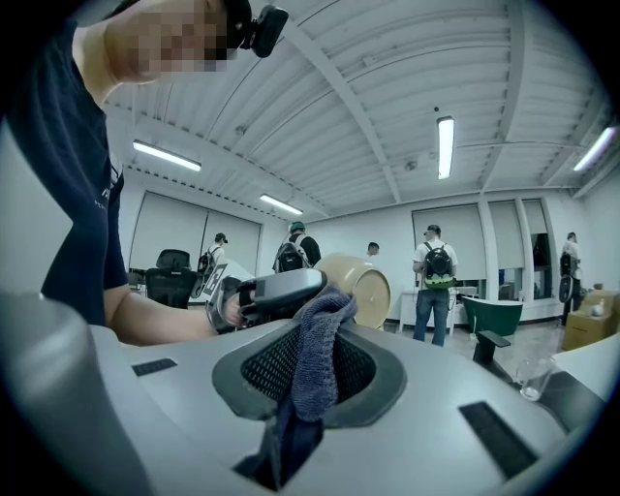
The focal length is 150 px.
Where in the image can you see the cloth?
[316,355]

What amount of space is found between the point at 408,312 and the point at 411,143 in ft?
9.457

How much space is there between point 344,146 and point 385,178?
116.0 cm

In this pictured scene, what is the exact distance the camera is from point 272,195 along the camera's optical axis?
353.1cm

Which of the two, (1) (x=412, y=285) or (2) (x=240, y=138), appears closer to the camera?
(2) (x=240, y=138)

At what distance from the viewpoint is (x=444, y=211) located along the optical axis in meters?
2.556

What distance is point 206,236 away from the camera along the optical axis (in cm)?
351.1

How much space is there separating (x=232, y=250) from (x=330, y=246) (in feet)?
9.581

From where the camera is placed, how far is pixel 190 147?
5.308 ft

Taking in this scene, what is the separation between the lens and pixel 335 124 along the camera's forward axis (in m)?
1.536

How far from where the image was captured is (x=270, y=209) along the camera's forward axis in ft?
14.777

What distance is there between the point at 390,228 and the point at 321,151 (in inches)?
93.23

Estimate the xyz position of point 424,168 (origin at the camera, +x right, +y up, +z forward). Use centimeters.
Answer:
(201.7, 141.7, 203.5)

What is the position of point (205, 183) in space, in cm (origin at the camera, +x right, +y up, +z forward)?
(-252.6, 152.3, 287.7)

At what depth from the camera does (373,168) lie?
229.9 centimetres

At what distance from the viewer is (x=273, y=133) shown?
5.589 feet

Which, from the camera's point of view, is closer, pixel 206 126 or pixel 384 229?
pixel 206 126

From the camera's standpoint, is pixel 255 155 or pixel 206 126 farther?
pixel 255 155
